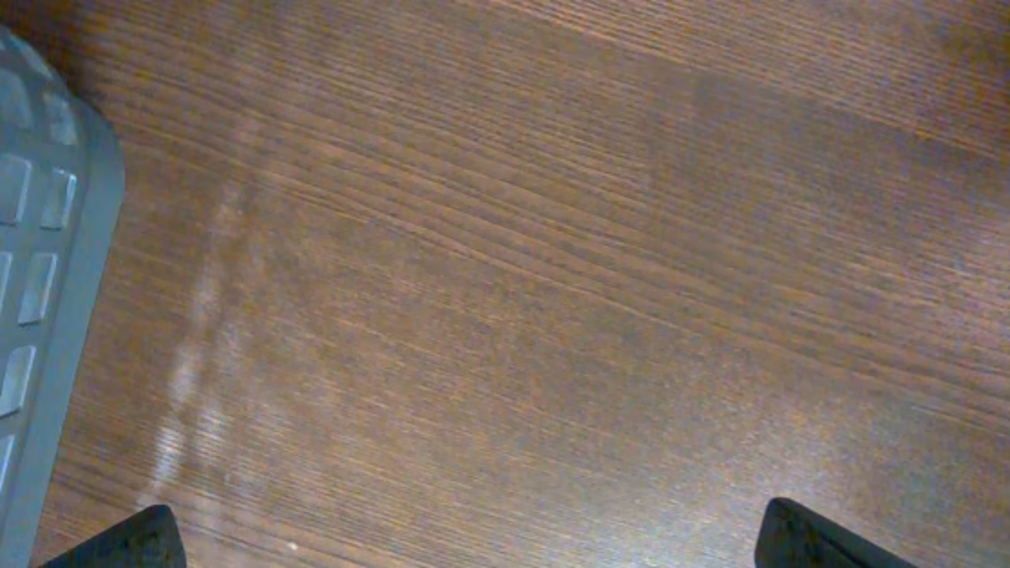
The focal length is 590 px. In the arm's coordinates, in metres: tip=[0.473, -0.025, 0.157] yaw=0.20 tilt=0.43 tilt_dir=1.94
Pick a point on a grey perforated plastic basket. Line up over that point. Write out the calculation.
Grey perforated plastic basket: at (8, 160)
Spot straight below the gripper: (499, 390)
Error right in the image ≈ -0.154 m
Error up in the image ≈ 0.081 m
Image right, in the arm's axes = (cos(yaw), sin(yaw)) = (cos(0.20), sin(0.20)) = (0.980, 0.199)
Image up, in the arm's axes = (-sin(yaw), cos(yaw)) = (-0.199, 0.980)
Move = error right × image right + error up × image up = -0.154 × (0.980, 0.199) + 0.081 × (-0.199, 0.980) = (-0.167, 0.049) m
Target = tip + move = (0.473, -0.025) + (-0.167, 0.049) = (0.306, 0.024) m
Distance to move = √((-0.167)² + 0.049²) = 0.174 m
Lined up already (within 0.02 m)? 0.174 ≥ 0.02, so no
